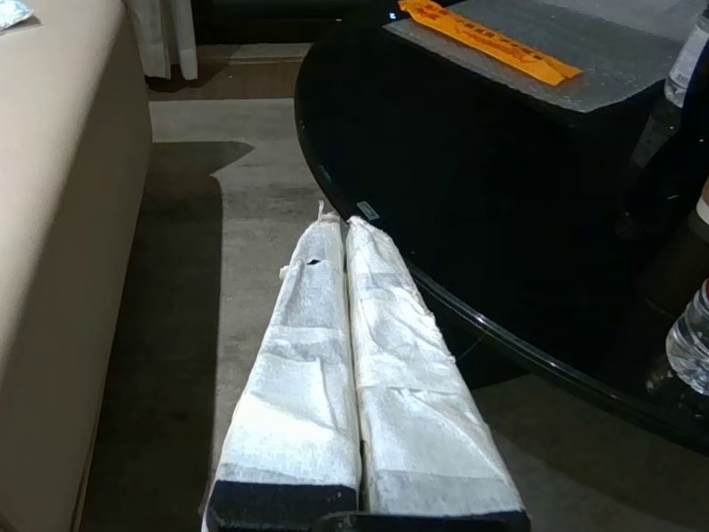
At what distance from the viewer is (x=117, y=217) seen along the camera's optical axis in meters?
0.73

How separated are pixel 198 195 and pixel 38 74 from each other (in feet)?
1.83

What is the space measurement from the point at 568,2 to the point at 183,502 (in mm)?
908

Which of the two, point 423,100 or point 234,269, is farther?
point 234,269

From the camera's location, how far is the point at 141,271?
1019mm

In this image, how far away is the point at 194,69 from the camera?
5.107 ft

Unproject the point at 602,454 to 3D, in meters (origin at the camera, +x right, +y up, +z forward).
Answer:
(0.341, -0.264, 0.850)

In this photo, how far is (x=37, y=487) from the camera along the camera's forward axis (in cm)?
43.9

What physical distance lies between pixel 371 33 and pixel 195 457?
0.63 metres

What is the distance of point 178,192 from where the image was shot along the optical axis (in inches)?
46.92

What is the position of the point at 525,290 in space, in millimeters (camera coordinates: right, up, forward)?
(126, -18, 453)

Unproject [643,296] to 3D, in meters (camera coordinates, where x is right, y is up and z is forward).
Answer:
(0.214, -0.023, 0.461)

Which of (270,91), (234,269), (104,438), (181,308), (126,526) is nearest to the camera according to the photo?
(126,526)

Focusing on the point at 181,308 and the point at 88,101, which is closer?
the point at 88,101

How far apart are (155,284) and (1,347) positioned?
2.012 ft

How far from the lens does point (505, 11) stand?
0.86 meters

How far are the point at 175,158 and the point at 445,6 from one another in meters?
0.70

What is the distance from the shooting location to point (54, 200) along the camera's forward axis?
50.9 cm

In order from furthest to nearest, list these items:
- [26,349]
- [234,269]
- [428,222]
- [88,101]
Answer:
[234,269]
[88,101]
[428,222]
[26,349]

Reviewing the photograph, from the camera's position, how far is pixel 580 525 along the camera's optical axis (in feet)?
2.53

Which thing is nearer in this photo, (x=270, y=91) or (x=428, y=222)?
(x=428, y=222)

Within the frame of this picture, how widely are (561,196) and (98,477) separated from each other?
0.66 meters

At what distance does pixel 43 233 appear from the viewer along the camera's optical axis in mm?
479
